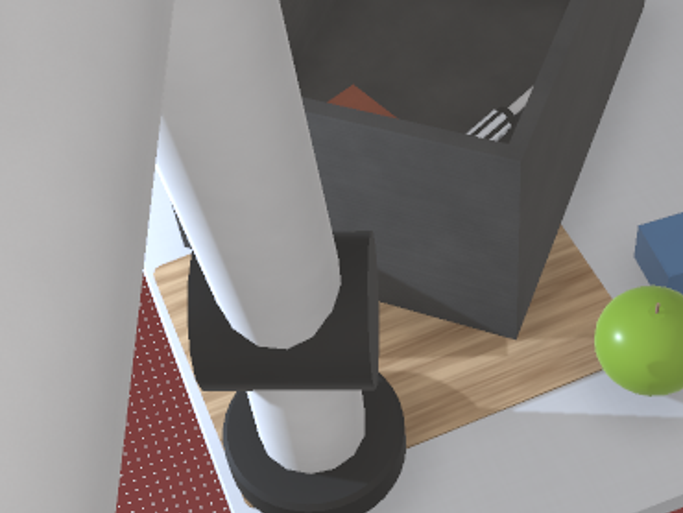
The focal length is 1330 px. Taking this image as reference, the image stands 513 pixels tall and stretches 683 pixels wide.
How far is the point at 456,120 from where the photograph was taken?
3.989 ft

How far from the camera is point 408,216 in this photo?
1.00m

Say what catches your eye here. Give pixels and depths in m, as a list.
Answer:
- block (676, 255): 1.058 m

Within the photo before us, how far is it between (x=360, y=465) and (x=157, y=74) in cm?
67.6

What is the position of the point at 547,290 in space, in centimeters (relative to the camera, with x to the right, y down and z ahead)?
(16.8, 2.8, 110.0)

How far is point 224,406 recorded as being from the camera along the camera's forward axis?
1060 millimetres

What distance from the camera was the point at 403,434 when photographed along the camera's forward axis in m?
1.00

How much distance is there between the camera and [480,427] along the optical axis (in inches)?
40.68

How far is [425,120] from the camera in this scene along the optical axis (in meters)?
1.22

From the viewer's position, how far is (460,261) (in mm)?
1017

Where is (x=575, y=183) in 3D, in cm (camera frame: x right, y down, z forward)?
(20.0, -6.3, 115.7)

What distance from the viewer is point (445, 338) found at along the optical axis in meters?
1.08
